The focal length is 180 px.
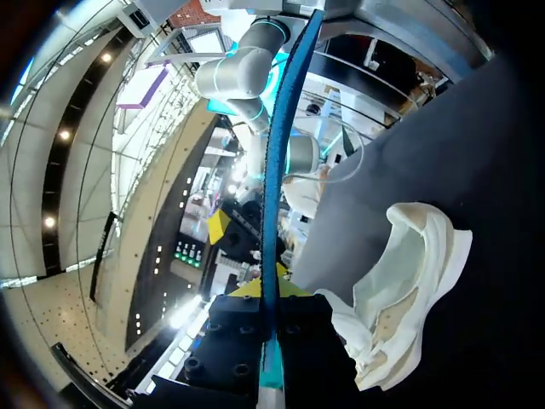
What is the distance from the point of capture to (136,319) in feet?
14.562

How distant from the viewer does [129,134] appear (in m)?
3.937

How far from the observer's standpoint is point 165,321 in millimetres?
5342

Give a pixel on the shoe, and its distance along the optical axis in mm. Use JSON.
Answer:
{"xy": [400, 290], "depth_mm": 170}

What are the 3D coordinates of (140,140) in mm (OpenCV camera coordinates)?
(-4273, -2256, 4475)

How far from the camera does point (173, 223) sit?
6416 mm

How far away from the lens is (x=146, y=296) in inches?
202.45

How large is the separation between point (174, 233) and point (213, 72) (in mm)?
7473

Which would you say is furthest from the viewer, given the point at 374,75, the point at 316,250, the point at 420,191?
the point at 374,75

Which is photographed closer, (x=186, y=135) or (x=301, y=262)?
(x=301, y=262)

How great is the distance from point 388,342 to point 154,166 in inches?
267.06

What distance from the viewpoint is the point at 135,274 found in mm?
4643

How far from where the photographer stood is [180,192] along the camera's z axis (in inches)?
250.03

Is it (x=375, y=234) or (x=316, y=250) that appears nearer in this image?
(x=375, y=234)

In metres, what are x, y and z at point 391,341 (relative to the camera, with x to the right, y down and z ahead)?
(0.121, 0.133, 0.112)

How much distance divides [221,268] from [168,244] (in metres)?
2.474

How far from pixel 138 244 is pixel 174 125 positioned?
14.099 feet

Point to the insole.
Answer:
[272, 170]

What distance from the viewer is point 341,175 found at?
0.769 meters
